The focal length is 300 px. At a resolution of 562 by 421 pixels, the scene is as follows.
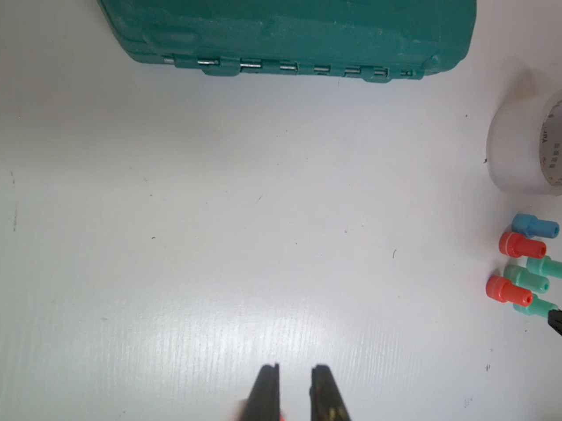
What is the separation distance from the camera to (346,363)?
263mm

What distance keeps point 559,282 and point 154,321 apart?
0.505 meters

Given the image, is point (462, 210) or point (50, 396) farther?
point (462, 210)

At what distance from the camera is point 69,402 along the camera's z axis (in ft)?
0.615

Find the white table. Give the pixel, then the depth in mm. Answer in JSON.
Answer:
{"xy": [104, 248], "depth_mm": 186}

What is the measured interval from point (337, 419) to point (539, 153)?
1.044 feet

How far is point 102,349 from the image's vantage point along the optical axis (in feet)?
0.627

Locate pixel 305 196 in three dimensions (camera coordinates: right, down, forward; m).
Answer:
(0.019, -0.010, 0.232)

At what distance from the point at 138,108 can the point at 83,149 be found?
0.038 meters

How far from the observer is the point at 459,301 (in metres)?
0.312

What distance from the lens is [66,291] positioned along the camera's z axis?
181 mm

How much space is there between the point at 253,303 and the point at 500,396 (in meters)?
0.366

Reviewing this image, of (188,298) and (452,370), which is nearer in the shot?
(188,298)

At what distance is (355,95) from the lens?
240 mm

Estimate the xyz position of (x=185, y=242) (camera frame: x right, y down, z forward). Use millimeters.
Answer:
(-64, 21, 203)

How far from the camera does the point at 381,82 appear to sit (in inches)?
9.75

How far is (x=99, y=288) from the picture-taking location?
0.187 m

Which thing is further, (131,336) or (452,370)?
(452,370)
